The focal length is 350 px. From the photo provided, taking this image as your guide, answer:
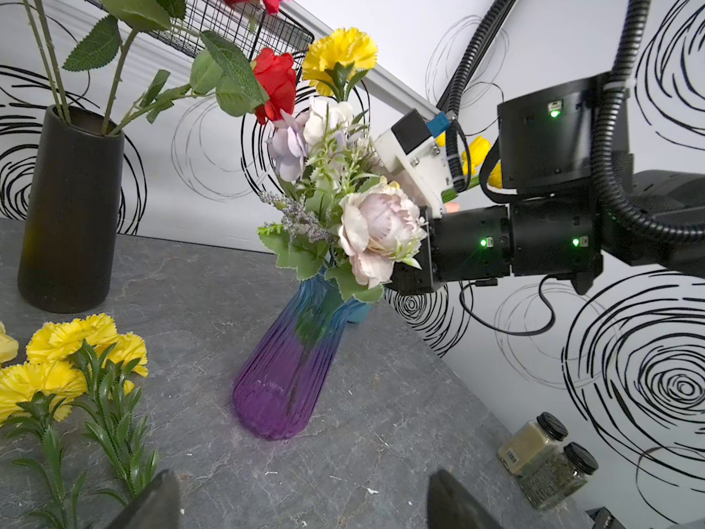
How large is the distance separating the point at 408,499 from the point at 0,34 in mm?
766

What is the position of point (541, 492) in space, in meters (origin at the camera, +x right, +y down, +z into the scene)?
(0.285, 0.331, 0.560)

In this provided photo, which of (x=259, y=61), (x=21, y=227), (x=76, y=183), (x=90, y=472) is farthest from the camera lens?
(x=21, y=227)

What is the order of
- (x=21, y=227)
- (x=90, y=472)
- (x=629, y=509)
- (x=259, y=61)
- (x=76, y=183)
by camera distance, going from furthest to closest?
(x=629, y=509) > (x=21, y=227) > (x=259, y=61) > (x=76, y=183) > (x=90, y=472)

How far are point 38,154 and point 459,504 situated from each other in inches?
17.44

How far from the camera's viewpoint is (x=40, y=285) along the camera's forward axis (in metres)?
0.349

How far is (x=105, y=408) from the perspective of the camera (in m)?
0.266

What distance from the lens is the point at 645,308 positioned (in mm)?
664

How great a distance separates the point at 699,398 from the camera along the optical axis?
612 millimetres

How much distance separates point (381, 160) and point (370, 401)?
38.5 centimetres

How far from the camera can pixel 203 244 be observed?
67.7cm

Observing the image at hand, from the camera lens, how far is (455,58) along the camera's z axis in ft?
2.912

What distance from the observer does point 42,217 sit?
0.325 metres

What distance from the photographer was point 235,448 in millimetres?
364

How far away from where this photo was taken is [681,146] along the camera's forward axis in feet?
2.168

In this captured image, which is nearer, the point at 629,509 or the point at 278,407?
the point at 278,407

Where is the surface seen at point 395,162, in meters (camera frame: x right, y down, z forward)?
(0.034, -0.082, 0.314)

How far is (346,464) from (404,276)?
26.8 centimetres

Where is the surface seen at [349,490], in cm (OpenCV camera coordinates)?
(-0.7, 25.4, 40.4)

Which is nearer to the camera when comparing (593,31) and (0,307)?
(0,307)

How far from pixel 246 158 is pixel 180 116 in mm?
146

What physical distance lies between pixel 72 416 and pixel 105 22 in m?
0.321
